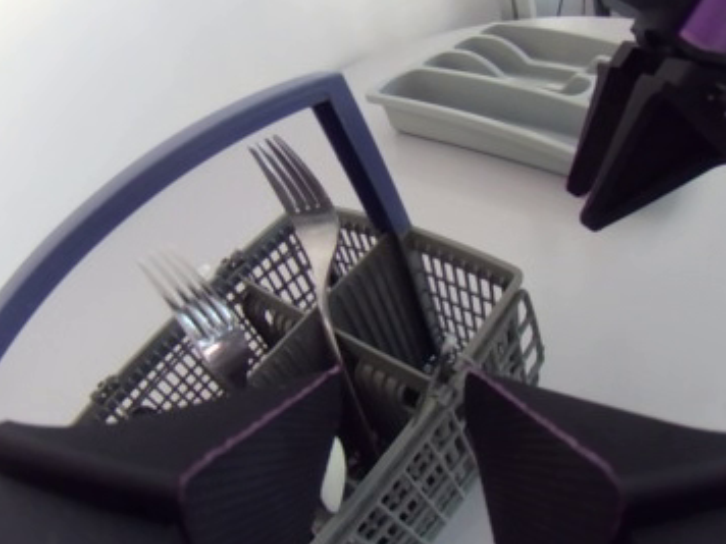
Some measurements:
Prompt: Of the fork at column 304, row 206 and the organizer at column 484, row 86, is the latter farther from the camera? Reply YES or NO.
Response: YES

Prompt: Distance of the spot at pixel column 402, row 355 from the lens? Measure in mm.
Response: Roughly 255 mm from the viewpoint.

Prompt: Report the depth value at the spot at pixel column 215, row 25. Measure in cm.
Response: 64.0 cm or so.

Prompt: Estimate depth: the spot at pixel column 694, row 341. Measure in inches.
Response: 9.7 in, roughly.

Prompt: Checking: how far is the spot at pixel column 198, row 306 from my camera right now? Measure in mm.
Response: Roughly 177 mm.

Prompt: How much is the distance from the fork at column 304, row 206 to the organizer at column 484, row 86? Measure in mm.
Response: roughly 374 mm

